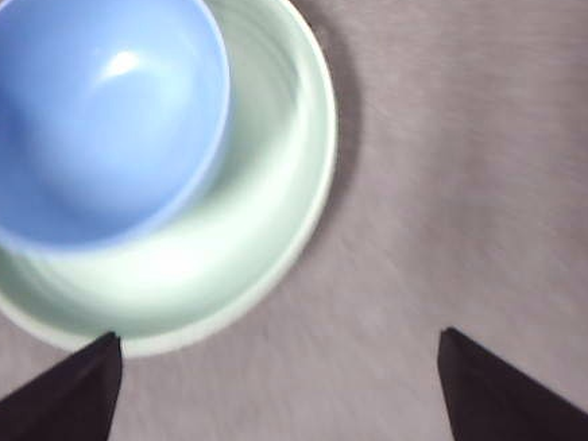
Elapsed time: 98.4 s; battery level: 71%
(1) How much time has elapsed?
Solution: The elapsed time is 98.4 seconds.
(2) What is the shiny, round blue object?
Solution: A bowl.
(3) Has the blue bowl at (86, 100) got more than 80 centimetres of space between it and the camera? Yes or no?
Solution: No
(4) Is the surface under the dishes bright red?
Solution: No, it's greyish-brown.
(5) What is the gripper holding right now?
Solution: Nothing, it's empty.
(6) How far back from the lens is pixel (43, 113)? Use a full sentence.
Solution: The estimated depth of pixel (43, 113) from the camera is 31.8 centimetres.
(7) Pixel (567, 196) and the blue bowl at (86, 100): distance? Use a full sentence.
Solution: The distance of pixel (567, 196) from the blue bowl at (86, 100) is about 24.6 centimetres.
